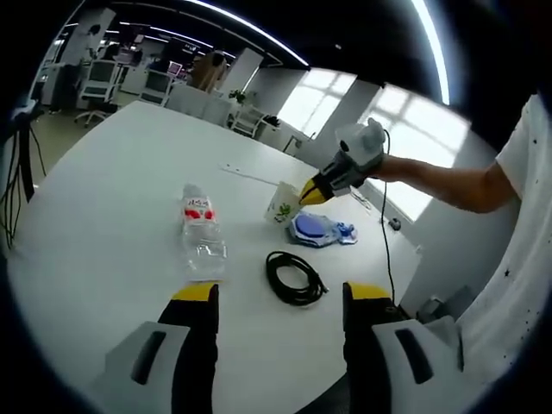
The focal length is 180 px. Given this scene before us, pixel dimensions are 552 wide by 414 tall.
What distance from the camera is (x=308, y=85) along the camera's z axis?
12.515 feet

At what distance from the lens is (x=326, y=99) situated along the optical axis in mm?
3365

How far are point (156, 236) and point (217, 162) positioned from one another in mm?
376

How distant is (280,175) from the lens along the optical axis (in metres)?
0.791

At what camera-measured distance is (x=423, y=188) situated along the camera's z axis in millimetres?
282

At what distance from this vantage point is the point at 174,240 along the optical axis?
0.235 metres

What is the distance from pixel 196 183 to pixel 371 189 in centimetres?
255.8

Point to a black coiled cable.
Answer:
[295, 278]

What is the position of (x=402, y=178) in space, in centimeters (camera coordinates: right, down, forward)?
(24.0, -5.2, 30.0)

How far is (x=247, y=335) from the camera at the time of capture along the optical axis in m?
0.178

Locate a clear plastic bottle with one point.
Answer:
(200, 235)

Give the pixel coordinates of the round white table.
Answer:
(103, 216)

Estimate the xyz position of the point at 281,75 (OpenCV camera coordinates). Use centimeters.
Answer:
(1.6, -402.9, 461.1)

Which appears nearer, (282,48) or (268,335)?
(268,335)

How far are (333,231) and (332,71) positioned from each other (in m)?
4.332

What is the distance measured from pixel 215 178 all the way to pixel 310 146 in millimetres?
3290

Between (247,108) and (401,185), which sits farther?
(247,108)

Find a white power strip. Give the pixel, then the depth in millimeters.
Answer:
[246, 175], 586 millimeters

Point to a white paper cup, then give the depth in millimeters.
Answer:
[280,204], 355 millimeters

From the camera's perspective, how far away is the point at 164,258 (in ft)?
0.657

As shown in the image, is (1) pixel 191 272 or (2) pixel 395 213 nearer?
(1) pixel 191 272

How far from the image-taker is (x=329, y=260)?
428mm
